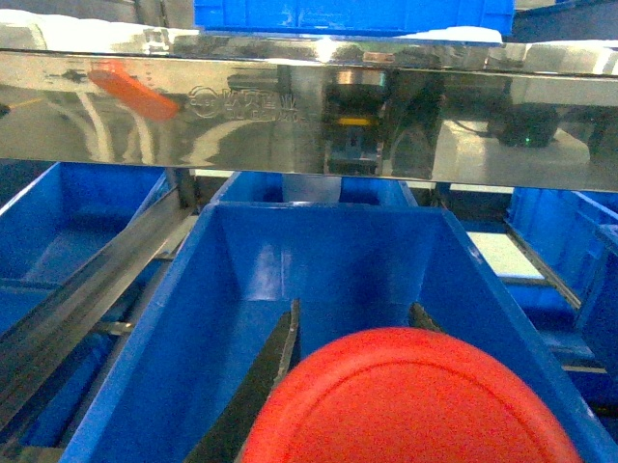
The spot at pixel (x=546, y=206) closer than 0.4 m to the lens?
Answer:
no
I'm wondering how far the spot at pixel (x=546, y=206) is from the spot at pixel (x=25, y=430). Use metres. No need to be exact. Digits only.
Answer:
0.96
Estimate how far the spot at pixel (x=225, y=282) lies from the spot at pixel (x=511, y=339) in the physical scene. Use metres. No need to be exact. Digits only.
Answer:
0.39
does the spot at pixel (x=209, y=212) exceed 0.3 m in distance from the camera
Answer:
yes
